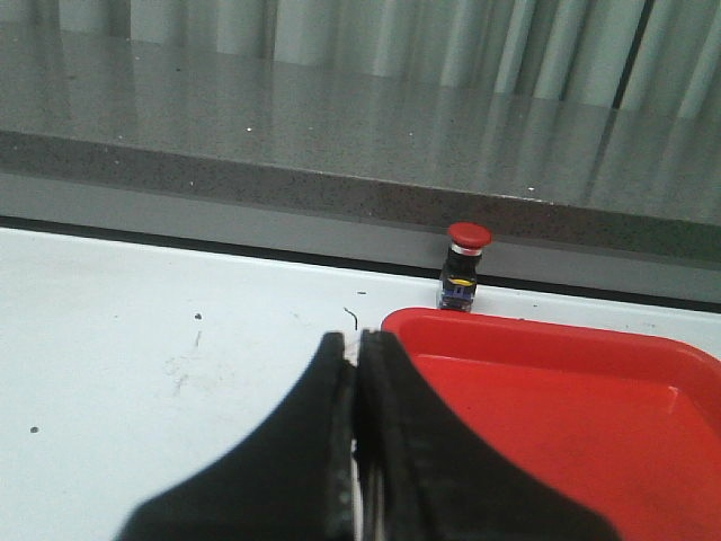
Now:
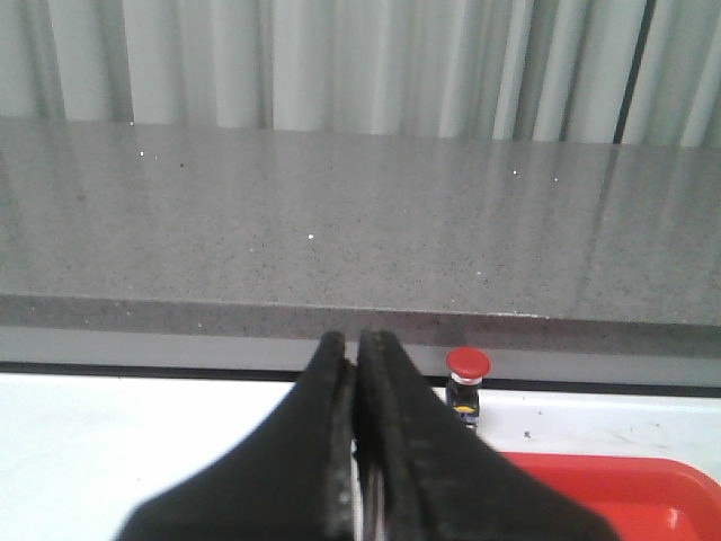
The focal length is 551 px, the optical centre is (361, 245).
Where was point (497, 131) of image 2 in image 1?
[498, 86]
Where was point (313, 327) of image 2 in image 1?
[311, 195]
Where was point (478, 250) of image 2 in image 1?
[481, 155]
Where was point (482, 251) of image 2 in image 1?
[486, 156]
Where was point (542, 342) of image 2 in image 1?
[543, 231]
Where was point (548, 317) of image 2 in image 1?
[552, 203]
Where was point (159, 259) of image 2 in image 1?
[152, 123]
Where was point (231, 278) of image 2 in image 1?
[227, 144]
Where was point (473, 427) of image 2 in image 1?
[469, 307]
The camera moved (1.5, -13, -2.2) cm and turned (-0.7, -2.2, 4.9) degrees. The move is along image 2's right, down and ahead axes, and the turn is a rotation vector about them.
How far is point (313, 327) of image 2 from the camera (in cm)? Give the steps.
In image 1: (311, 195)
Lens distortion: small
Without the rotation = (311, 195) rotated by (0.7, 2.2, -4.9) degrees = (328, 192)
Parallax in y = 192 - 327 = -135 px
Pixels from centre = 192 - 245 = -53 px
Depth = (focal length * move down - pixels from centre * move ahead) / parallax = (551 * (-13) - (-53) * (-2.2)) / (-135) = (-7163 - 116.6) / (-135) = -7279.6 / (-135) = 53.9 cm
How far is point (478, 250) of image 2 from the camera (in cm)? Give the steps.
In image 1: (481, 155)
Lens distortion: small
Without the rotation = (481, 155) rotated by (0.7, 2.2, -4.9) degrees = (495, 136)
Parallax in y = 136 - 250 = -114 px
Pixels from centre = 136 - 245 = -109 px
Depth = (focal length * move down - pixels from centre * move ahead) / parallax = (551 * (-13) - (-109) * (-2.2)) / (-114) = (-7163 - 239.8) / (-114) = -7402.8 / (-114) = 64.9 cm
